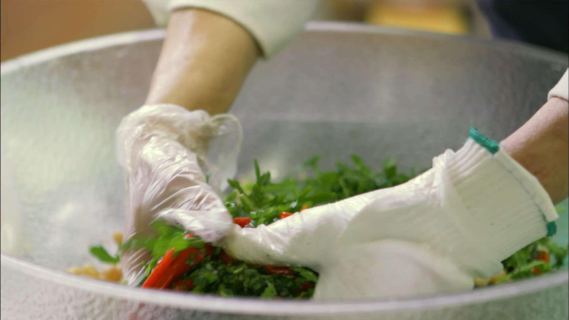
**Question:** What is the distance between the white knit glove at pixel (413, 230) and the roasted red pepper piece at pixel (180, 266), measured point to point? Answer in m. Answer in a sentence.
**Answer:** The white knit glove at pixel (413, 230) and the roasted red pepper piece at pixel (180, 266) sit about 0.156 m from each other.

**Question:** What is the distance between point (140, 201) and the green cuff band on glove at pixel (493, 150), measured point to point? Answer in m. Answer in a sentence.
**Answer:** Point (140, 201) and the green cuff band on glove at pixel (493, 150) sit about 0.276 m from each other.

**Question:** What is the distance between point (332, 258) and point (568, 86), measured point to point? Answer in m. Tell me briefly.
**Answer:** Point (332, 258) and point (568, 86) sit about 0.196 m from each other.

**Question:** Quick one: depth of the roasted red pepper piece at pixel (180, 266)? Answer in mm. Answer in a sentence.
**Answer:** Looking through the camera, the roasted red pepper piece at pixel (180, 266) is about 567 mm away.

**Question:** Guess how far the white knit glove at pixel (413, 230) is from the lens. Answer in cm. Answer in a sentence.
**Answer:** The white knit glove at pixel (413, 230) is at a depth of 55.9 cm.

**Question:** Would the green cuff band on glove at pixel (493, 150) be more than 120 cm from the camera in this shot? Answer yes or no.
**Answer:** No.

